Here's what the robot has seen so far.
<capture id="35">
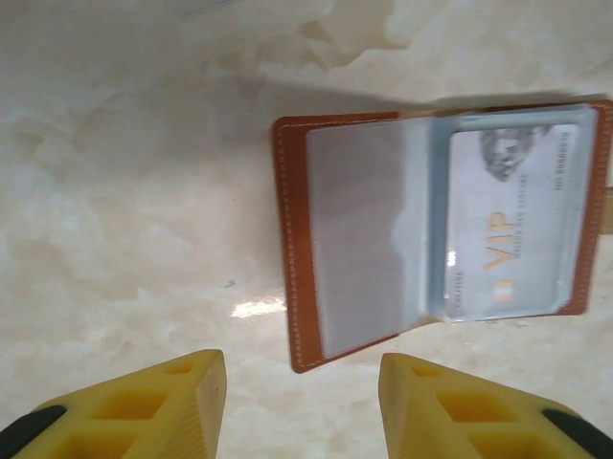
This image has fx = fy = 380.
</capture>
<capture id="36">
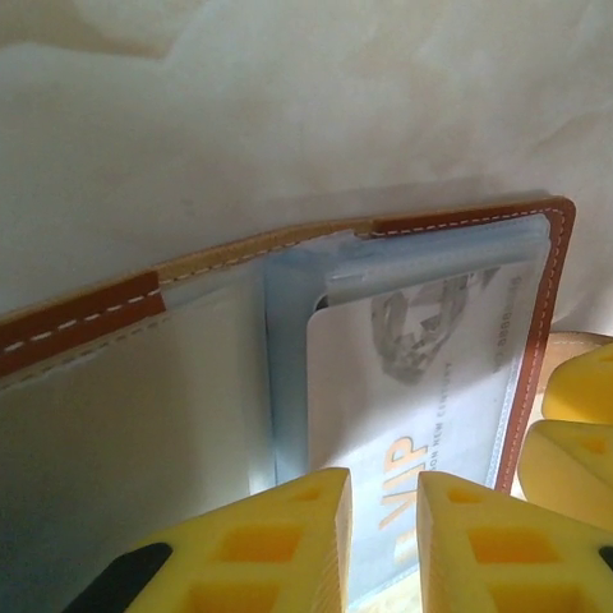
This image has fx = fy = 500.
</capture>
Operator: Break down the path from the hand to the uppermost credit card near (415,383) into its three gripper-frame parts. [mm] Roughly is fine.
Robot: right: 6mm, up: 13mm, forward: 17mm
